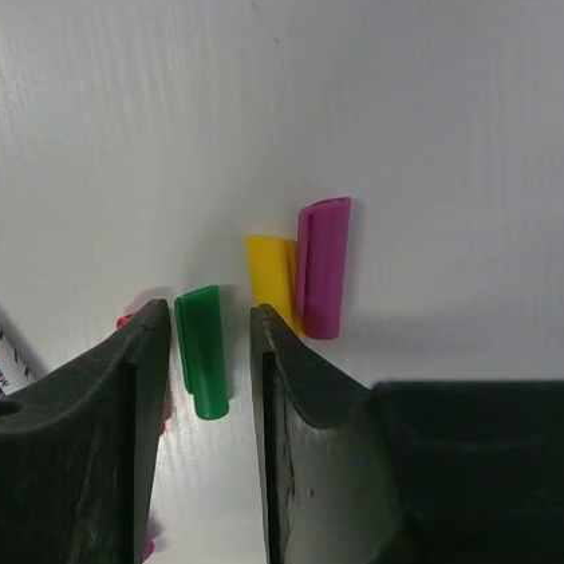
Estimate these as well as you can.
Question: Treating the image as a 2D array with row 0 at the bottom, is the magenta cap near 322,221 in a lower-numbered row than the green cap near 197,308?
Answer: No

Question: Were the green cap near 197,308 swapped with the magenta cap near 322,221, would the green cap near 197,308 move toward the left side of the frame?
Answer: No

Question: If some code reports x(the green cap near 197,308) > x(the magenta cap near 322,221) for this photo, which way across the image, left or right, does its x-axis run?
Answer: Left

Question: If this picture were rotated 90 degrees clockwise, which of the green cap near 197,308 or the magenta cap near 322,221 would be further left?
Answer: The green cap

